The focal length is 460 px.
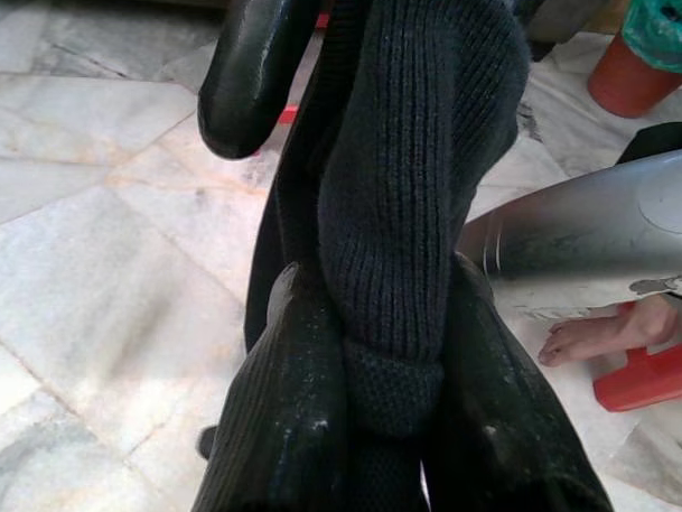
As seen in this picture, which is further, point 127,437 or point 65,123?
point 65,123

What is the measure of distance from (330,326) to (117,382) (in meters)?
0.827

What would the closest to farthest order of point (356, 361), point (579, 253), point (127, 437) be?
point (356, 361) < point (579, 253) < point (127, 437)

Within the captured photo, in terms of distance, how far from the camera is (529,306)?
1.144ft

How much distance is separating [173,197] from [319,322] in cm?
95.8

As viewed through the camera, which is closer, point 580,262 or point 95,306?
point 580,262

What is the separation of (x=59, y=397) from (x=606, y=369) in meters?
1.050

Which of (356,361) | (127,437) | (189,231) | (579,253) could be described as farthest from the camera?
(189,231)

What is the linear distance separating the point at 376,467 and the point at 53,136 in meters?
1.130

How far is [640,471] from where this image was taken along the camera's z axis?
34.27 inches

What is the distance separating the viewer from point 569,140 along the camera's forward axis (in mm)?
1227

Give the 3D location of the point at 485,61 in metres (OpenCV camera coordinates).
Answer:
(0.021, -0.028, 0.065)

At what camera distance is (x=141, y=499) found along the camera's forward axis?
0.704 m

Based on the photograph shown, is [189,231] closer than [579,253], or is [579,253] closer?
[579,253]

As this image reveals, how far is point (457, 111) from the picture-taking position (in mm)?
66

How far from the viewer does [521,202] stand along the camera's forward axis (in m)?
0.332

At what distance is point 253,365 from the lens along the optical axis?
6.2 cm

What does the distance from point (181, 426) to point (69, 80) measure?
82.7cm

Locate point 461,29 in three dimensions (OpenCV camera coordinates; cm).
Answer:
(1.7, -3.2, 6.3)

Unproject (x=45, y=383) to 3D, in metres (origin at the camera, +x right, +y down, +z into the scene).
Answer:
(-0.493, 0.213, 0.749)

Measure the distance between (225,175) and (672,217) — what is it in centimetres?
87.8

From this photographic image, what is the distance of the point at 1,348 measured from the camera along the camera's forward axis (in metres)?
0.762

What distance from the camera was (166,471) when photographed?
2.383 ft
